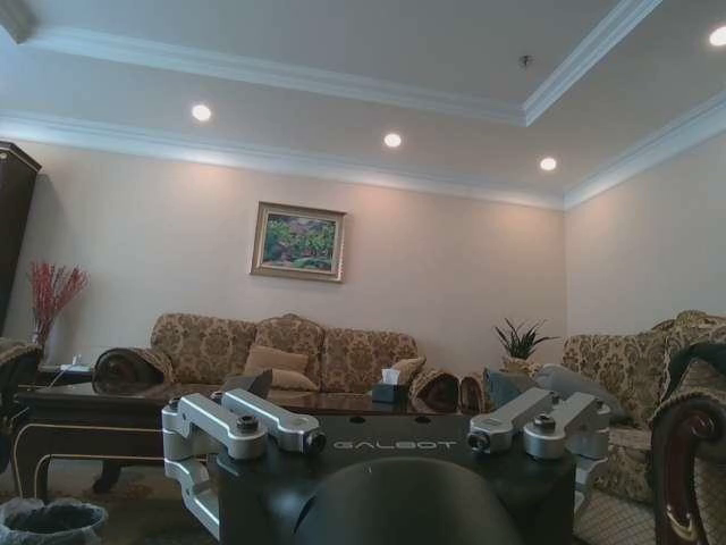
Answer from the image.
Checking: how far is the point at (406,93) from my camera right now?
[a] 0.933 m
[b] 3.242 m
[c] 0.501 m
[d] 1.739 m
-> b
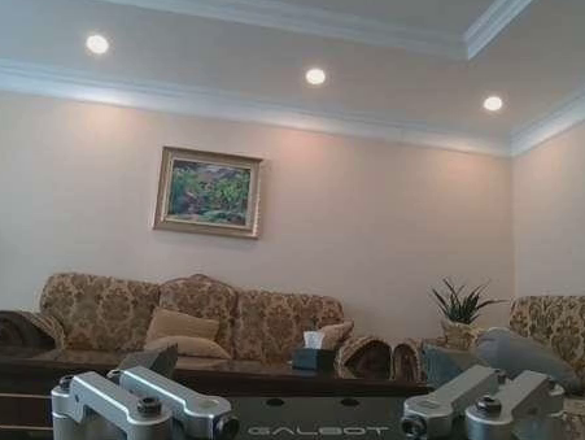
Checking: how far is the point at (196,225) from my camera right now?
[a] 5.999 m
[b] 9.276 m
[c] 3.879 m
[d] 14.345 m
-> c
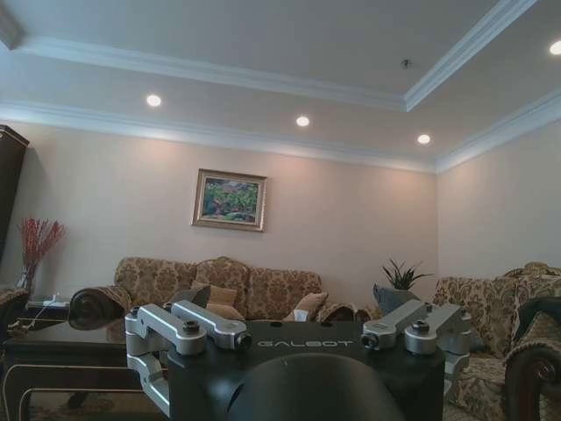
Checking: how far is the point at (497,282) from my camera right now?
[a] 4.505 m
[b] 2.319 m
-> b
